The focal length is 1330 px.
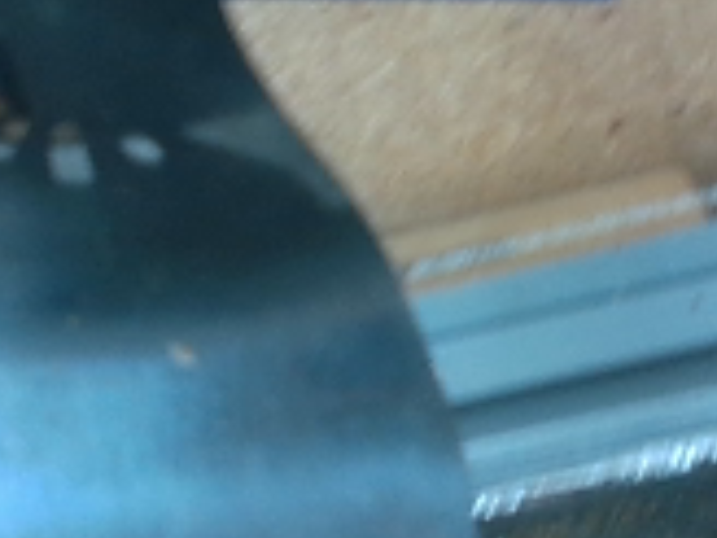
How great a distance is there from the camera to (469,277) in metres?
0.261

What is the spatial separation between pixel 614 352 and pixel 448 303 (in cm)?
3.3

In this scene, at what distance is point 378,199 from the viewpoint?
1.055ft

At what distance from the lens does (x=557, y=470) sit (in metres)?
0.253

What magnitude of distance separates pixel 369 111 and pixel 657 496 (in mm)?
107

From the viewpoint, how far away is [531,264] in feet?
0.844

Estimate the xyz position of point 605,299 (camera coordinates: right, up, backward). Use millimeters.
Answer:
(47, -6, -256)

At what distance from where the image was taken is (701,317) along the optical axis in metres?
0.254

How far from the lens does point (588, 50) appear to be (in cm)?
30.1

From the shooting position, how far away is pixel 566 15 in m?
0.297

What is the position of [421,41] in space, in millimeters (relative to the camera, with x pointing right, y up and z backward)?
(14, 52, -301)

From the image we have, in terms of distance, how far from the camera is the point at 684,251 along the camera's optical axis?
252mm

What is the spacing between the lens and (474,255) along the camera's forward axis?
315mm

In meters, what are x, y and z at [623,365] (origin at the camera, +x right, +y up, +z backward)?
(0.051, -0.018, -0.258)

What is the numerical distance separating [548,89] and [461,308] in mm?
71

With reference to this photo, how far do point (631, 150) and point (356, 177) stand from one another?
0.065 m

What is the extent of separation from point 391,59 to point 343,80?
12mm
